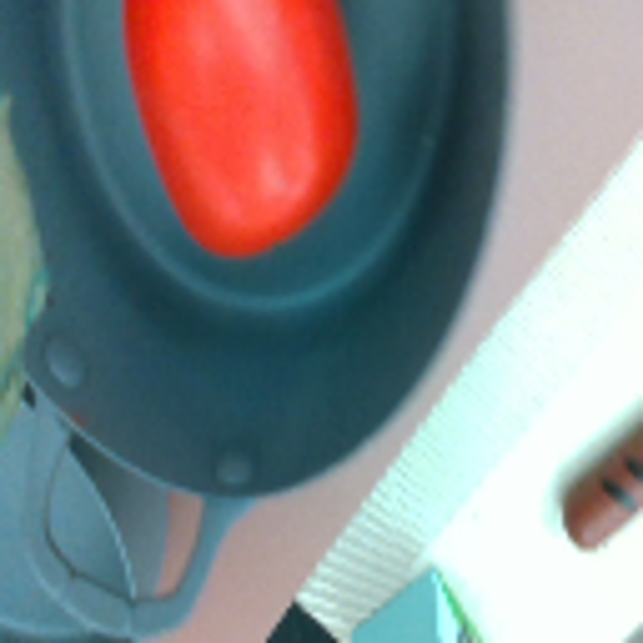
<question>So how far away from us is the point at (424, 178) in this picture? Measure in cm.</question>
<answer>Looks like 15.9 centimeters.</answer>
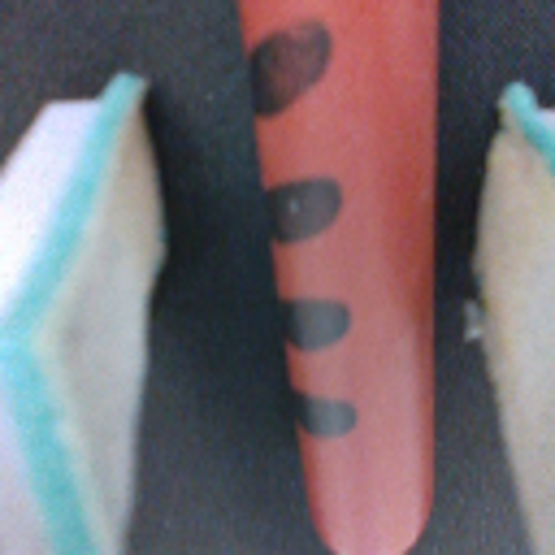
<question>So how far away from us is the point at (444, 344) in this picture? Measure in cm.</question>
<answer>Looks like 8.9 centimeters.</answer>
